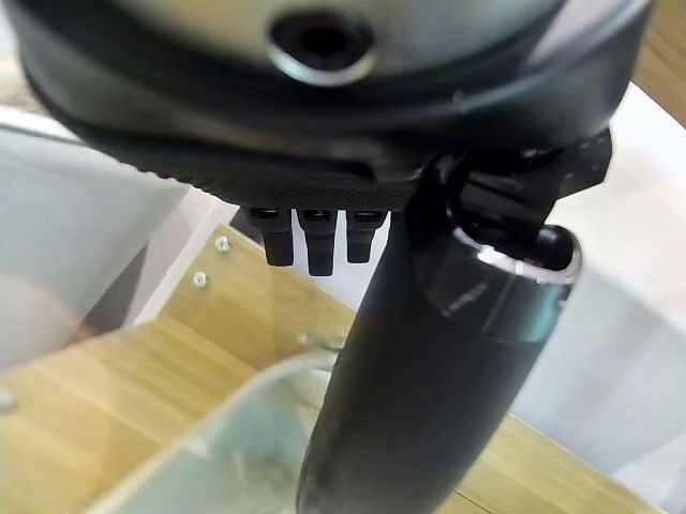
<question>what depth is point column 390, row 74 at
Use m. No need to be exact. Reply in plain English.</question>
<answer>From the lens, point column 390, row 74 is about 0.04 meters away.</answer>
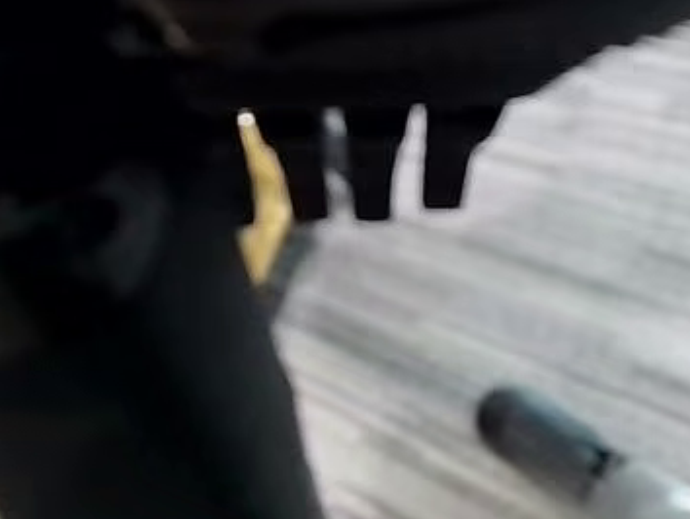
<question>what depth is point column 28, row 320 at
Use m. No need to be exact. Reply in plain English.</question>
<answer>From the lens, point column 28, row 320 is about 0.06 meters away.</answer>
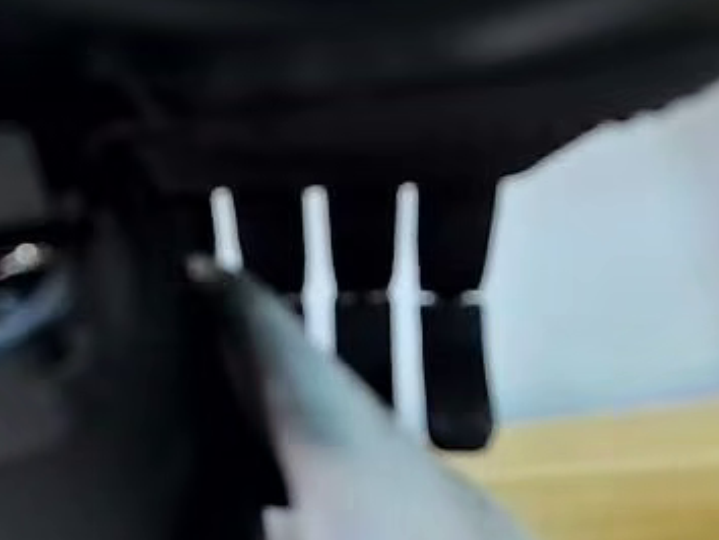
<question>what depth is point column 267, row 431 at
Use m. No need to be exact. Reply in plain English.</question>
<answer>From the lens, point column 267, row 431 is about 0.08 meters away.</answer>
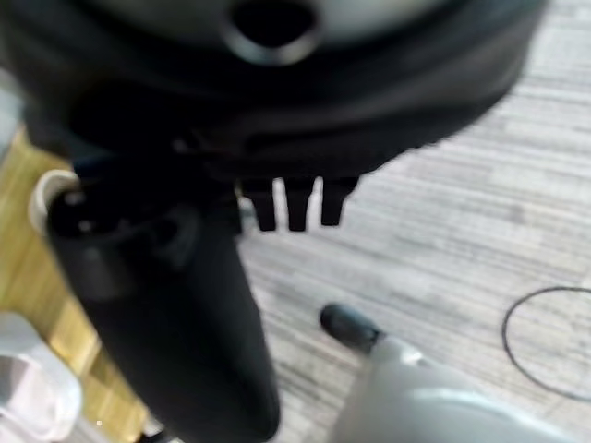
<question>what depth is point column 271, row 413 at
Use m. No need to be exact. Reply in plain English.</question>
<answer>From the lens, point column 271, row 413 is about 0.10 meters away.</answer>
